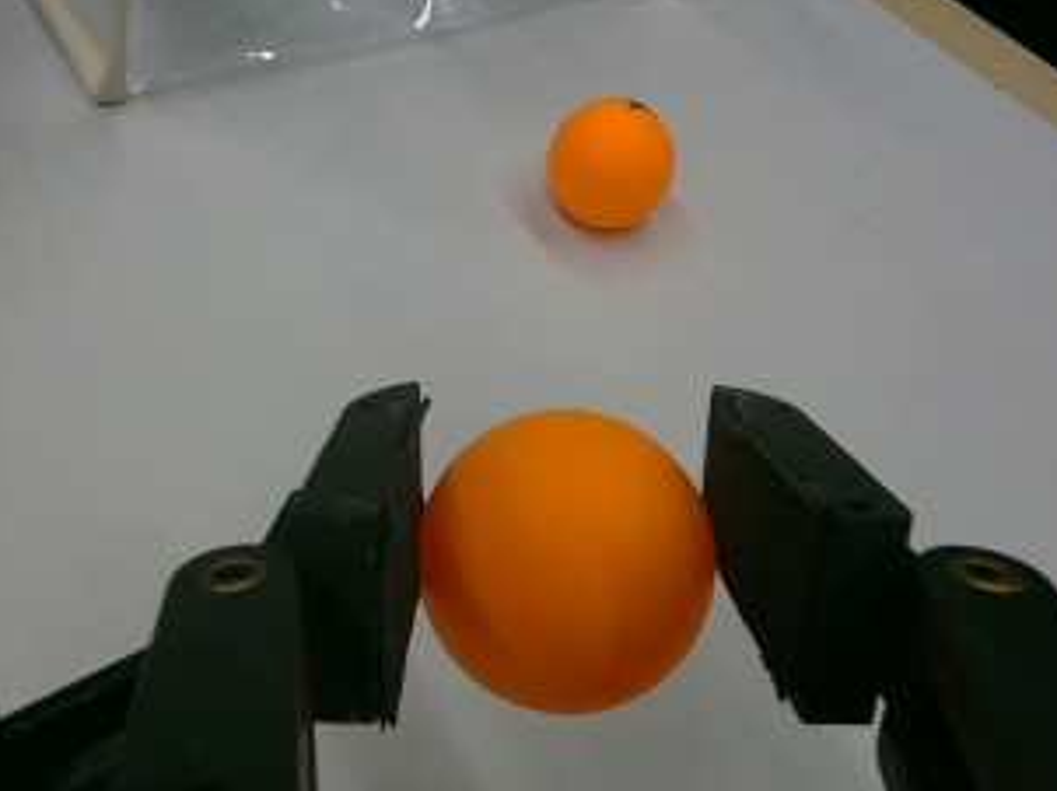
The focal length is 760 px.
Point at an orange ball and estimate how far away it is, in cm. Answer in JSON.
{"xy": [568, 561], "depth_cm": 7.9}
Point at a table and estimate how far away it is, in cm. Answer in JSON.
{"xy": [26, 334], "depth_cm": 19.8}
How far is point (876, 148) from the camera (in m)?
0.298
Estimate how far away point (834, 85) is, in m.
0.320
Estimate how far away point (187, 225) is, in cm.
22.6
